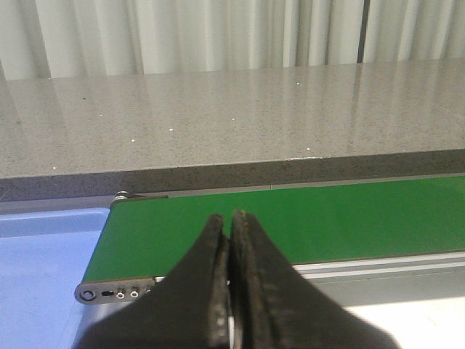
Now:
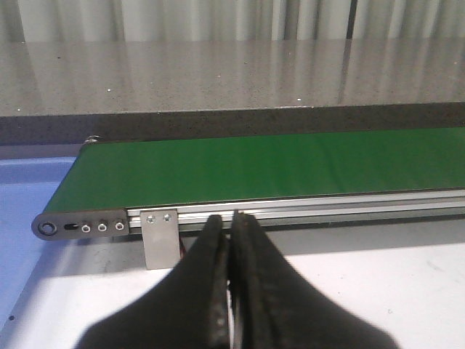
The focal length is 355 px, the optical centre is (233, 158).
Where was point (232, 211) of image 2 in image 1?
hidden
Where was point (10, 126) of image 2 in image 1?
[47, 184]
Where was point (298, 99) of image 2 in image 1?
[308, 149]
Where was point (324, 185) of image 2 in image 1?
[331, 247]
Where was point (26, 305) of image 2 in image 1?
out of view
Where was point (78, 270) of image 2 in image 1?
hidden
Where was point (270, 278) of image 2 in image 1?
on the gripper
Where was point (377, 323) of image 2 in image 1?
out of view
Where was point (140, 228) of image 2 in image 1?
hidden
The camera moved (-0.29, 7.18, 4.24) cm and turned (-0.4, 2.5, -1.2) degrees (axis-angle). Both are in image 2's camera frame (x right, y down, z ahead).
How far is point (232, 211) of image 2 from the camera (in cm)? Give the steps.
Same point in image 1: hidden, so can't triangulate
Estimated depth ≈ 33.7 cm
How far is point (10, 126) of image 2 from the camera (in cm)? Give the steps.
Same point in image 1: (47, 184)
Lens distortion: small
Without the rotation = (47, 184) rotated by (0.4, -2.5, 1.2) degrees = (26, 178)
Disparity in y = 178 - 126 = 52 px
Pixels from centre = 178 - 158 = 20 px
Depth = (focal length * move down - pixels from centre * move ahead) / disparity = (355 * 7.18 - 20 * 4.24) / 52 = (2548.9 - 84.8) / 52 = 2464.1 / 52 = 47.4 cm
